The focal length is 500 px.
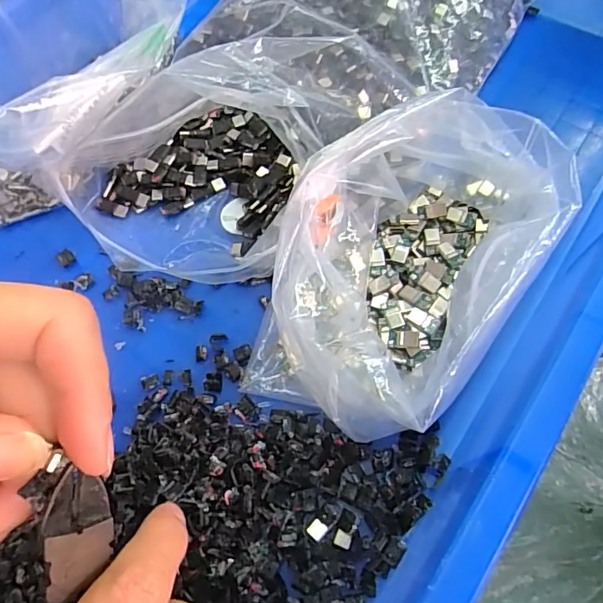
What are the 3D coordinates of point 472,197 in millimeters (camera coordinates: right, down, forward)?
(95, -58, 278)

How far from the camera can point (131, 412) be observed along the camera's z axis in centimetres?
25.2

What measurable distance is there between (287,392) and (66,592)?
133 millimetres

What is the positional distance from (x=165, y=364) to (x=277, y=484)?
0.087 meters

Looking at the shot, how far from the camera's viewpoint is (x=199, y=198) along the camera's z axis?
306 millimetres

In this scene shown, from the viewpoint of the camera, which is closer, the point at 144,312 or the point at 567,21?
the point at 144,312

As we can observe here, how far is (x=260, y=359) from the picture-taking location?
10.07 inches

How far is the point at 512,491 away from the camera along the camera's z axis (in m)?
0.162

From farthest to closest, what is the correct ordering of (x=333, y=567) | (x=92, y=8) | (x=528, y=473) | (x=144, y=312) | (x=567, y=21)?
(x=567, y=21) → (x=92, y=8) → (x=144, y=312) → (x=333, y=567) → (x=528, y=473)

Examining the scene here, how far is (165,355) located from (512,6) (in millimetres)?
325

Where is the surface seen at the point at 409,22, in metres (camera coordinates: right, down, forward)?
(0.070, -0.179, 0.321)

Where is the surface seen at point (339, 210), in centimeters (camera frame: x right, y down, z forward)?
(2.0, -4.8, 26.2)

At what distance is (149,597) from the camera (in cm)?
13.2

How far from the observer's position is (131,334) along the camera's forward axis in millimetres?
273

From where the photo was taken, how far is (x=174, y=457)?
0.754 ft

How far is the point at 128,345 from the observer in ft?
0.887

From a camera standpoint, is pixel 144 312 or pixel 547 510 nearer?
pixel 547 510

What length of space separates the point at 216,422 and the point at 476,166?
0.187 m

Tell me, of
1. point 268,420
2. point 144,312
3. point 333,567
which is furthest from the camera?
point 144,312

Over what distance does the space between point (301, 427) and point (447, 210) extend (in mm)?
141

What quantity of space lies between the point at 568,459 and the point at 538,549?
4.3cm

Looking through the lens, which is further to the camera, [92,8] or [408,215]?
[92,8]

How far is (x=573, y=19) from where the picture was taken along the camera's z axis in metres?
0.358
